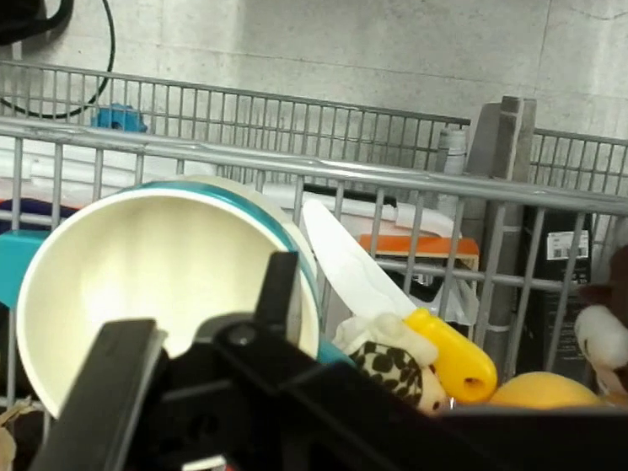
Seen from the camera, the spotted toy at pixel (x=392, y=368) lies at a depth of 29.3 cm.
Measured from the camera, the yellow-handled toy knife at pixel (x=362, y=276) is 31.0 cm away.
From the viewpoint of this photo, the surface at (x=142, y=366) is 10.7 cm away.
Subtracting the depth of the surface at (x=111, y=329) from that of the surface at (x=125, y=243) gives 16.4 cm.
The surface at (x=550, y=276) lies at roughly 79.1 cm from the camera.
